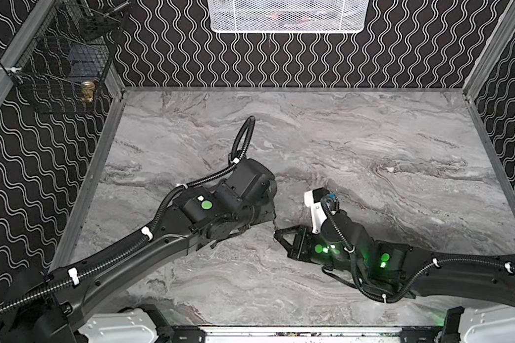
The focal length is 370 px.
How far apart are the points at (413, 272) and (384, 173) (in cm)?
48.2
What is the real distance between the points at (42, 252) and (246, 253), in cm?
48.2
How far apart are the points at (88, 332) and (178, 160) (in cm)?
59.3
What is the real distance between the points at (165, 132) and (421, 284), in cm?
81.6
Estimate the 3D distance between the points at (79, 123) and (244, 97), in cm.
48.4
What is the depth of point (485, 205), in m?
0.963
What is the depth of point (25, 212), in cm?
80.9
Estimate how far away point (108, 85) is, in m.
1.216
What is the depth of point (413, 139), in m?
1.110
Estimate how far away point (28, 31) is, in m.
0.787
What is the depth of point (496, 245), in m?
0.902
